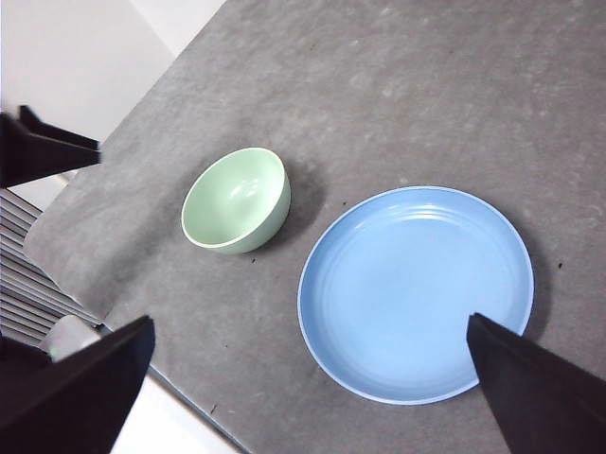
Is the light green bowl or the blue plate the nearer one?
the blue plate
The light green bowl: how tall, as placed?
2.0 inches
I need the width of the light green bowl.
5.2 inches
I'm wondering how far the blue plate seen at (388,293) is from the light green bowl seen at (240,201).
9.5 inches
